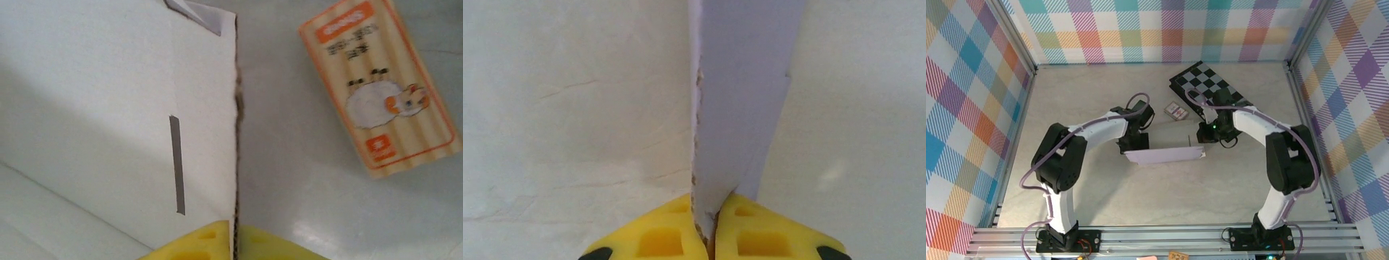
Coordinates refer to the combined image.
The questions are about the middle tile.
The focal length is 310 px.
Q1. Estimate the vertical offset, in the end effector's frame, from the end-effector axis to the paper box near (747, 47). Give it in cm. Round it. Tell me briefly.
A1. 5 centimetres up.

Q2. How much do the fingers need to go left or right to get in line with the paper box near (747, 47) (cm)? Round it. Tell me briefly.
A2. 1 centimetre right, approximately.

